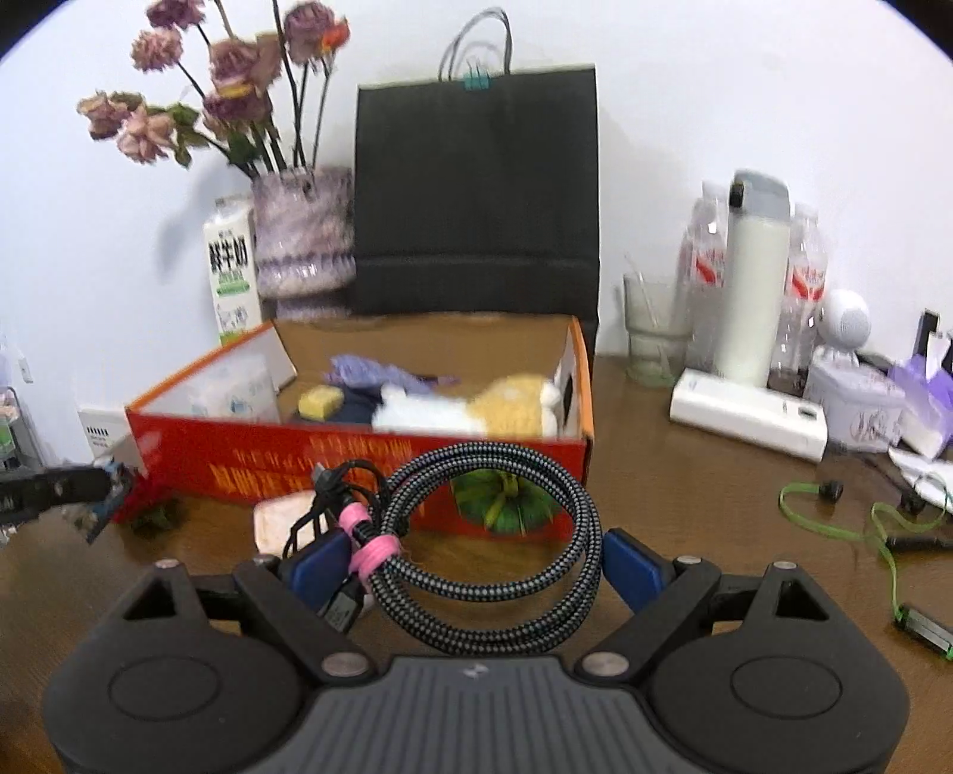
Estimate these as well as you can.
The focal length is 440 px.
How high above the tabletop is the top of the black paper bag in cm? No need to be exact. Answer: It reaches 31 cm.
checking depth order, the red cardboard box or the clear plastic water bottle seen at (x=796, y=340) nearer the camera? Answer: The red cardboard box, it seems.
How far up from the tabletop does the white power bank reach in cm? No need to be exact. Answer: I'd say 3 cm.
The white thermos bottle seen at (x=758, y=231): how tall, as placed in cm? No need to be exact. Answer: It's 22 cm tall.
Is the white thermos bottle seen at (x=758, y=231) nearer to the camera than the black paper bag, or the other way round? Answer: It looks like the white thermos bottle is nearer.
